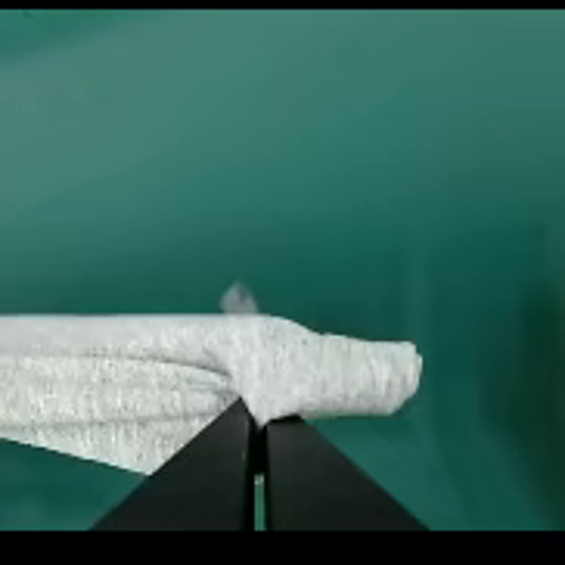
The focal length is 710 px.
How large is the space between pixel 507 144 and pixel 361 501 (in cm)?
41.4

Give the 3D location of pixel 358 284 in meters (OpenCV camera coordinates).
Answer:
(0.050, 0.001, 0.475)

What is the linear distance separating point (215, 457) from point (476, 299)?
35.5 centimetres

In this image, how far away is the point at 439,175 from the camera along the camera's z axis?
0.483 metres

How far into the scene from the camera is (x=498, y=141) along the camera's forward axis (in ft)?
1.591

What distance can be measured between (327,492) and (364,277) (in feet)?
1.201

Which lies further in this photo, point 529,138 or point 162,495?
point 529,138

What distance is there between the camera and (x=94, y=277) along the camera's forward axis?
0.505 meters

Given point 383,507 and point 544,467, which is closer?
point 383,507

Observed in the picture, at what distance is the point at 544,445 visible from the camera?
1.381 feet

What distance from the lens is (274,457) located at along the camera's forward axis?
13.0 cm

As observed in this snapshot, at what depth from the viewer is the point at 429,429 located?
43.7 centimetres

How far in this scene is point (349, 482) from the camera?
11.8cm

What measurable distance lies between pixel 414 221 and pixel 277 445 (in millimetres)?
361

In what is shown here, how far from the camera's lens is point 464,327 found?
45.2cm

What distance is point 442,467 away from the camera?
428mm

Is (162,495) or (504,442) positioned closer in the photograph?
(162,495)

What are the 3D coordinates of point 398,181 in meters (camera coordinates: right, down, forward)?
(0.077, -0.067, 0.487)

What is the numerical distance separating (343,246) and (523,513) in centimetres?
19.6

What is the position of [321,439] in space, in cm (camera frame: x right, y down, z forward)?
(0.7, 3.0, 13.8)

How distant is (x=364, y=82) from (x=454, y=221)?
0.123 m
